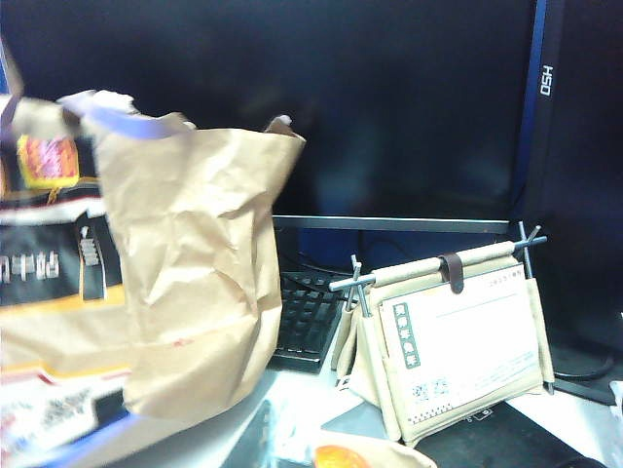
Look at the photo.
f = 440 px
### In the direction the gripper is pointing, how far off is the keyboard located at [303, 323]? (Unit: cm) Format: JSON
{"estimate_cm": 33.6}

